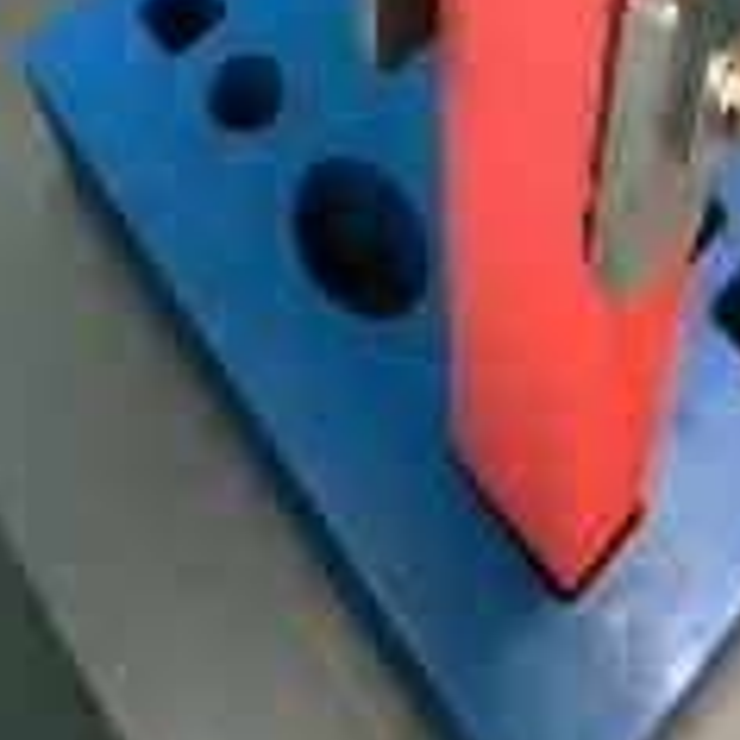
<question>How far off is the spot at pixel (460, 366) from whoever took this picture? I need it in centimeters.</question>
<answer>21.4 centimeters</answer>
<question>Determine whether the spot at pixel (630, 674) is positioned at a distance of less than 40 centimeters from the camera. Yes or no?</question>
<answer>yes</answer>
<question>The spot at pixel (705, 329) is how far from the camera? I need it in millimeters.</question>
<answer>248 millimeters</answer>
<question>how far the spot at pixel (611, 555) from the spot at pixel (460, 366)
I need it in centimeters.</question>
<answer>5.2 centimeters</answer>
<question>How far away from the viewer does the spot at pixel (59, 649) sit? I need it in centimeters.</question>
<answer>28.2 centimeters</answer>
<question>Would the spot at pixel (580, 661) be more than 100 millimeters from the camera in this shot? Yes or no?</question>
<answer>yes</answer>
